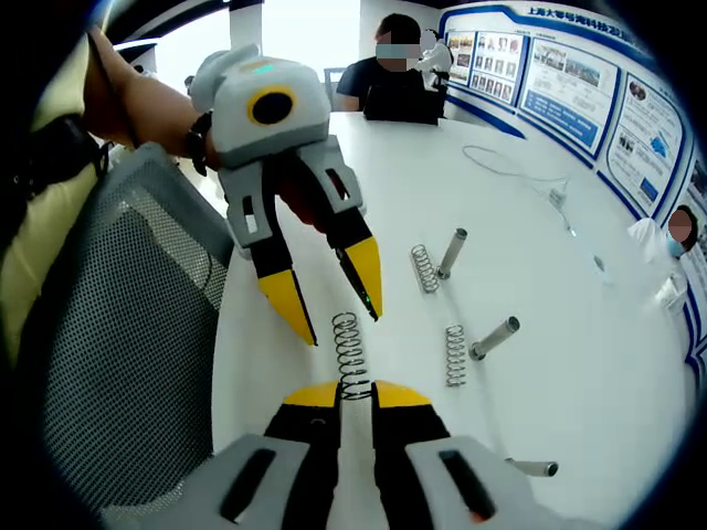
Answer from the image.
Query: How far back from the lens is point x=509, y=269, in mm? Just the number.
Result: 235
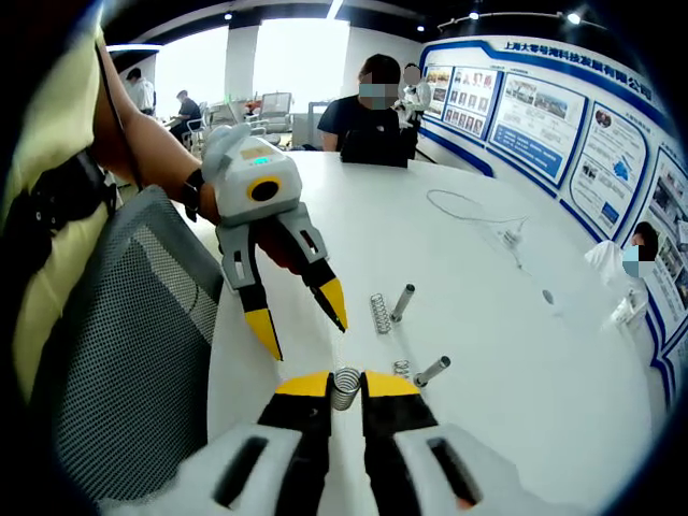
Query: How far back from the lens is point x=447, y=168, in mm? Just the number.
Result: 822
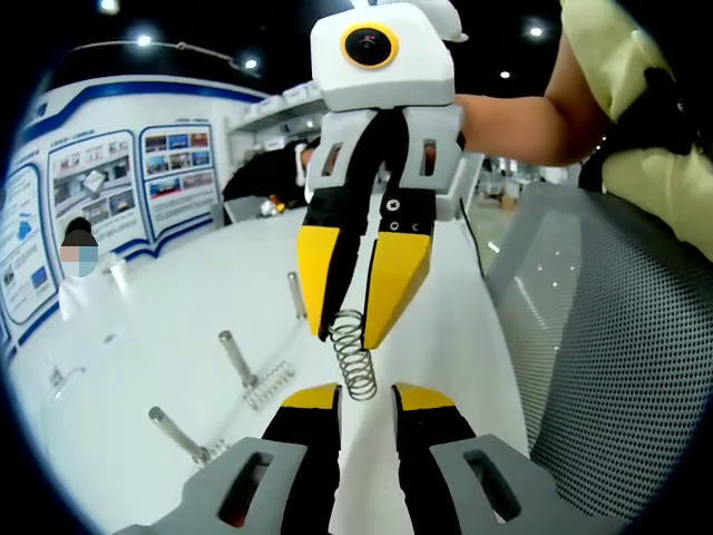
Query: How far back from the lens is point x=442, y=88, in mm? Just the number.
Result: 87
